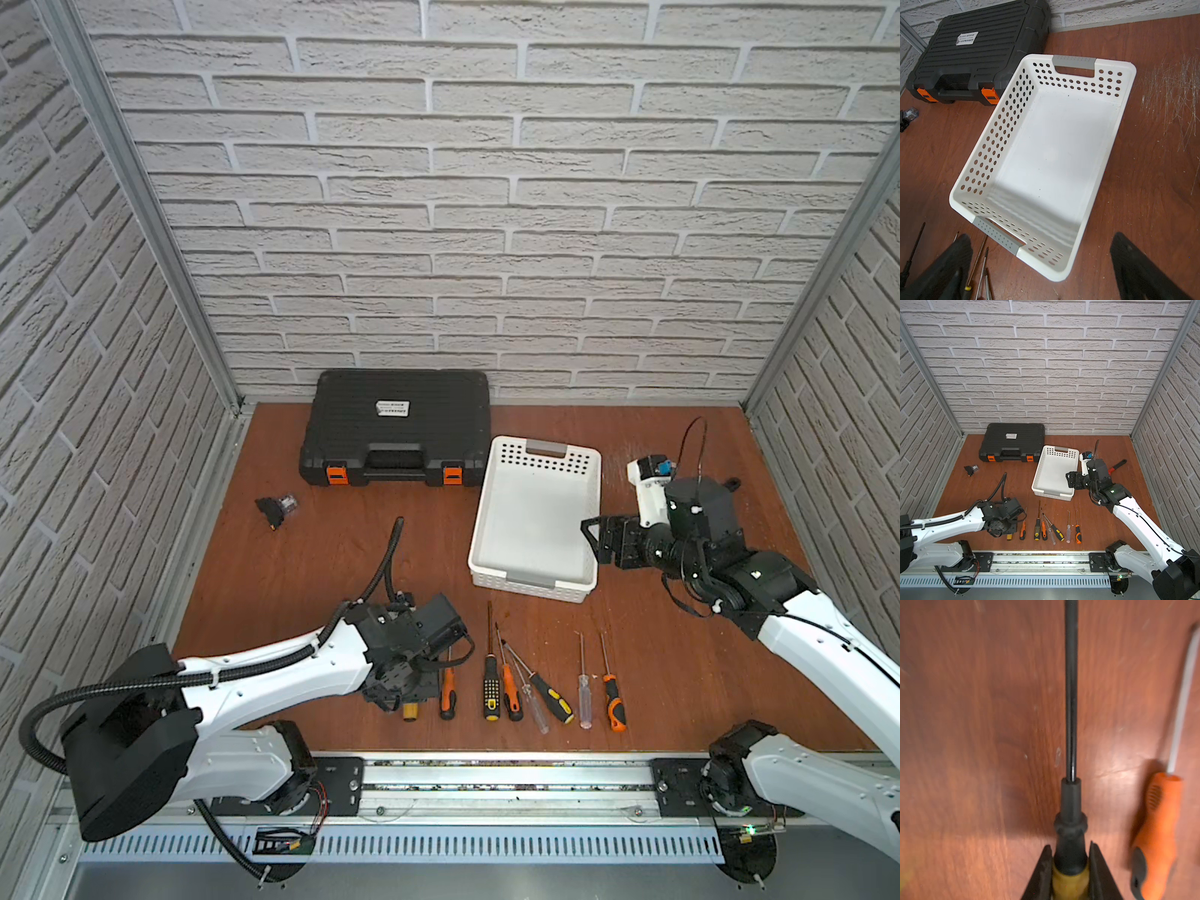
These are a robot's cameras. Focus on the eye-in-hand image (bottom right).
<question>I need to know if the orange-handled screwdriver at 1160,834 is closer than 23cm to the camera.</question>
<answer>Yes.</answer>
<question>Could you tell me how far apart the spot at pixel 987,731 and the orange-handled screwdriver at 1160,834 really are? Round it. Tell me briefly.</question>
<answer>About 12cm.</answer>
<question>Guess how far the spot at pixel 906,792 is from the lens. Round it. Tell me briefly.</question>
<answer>It's roughly 11cm from the lens.</answer>
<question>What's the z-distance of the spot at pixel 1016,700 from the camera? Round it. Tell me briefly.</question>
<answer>Somewhere near 9cm.</answer>
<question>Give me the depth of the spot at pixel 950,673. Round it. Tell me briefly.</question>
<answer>Approximately 9cm.</answer>
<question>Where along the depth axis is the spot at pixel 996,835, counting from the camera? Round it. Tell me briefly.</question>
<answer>It's roughly 12cm from the lens.</answer>
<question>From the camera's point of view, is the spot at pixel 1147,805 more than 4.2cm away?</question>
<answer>Yes.</answer>
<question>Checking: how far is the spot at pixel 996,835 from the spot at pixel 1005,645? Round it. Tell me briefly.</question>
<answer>The distance is about 11cm.</answer>
